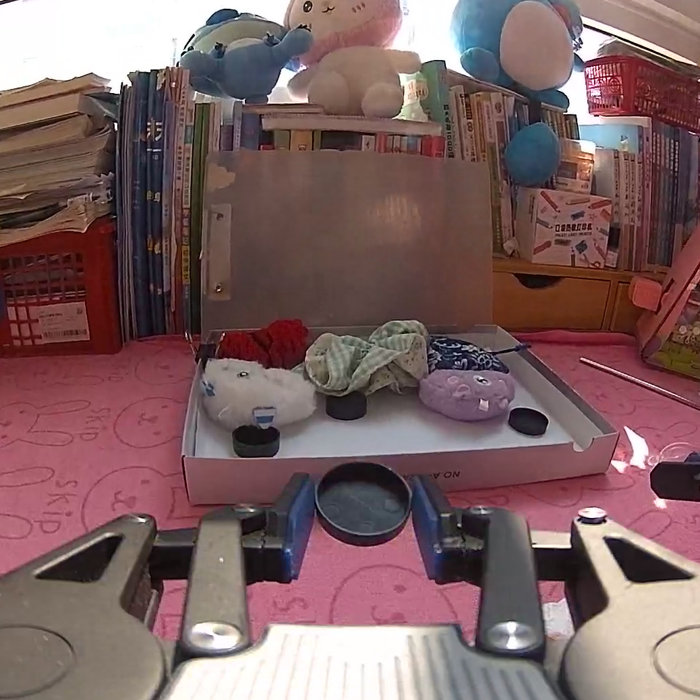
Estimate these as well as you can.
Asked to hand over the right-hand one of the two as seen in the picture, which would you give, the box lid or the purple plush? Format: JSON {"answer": "the purple plush"}
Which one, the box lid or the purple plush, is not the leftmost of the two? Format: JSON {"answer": "the purple plush"}
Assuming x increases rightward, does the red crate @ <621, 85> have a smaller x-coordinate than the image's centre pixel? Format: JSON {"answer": "no"}
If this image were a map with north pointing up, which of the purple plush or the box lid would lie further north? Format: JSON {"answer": "the box lid"}
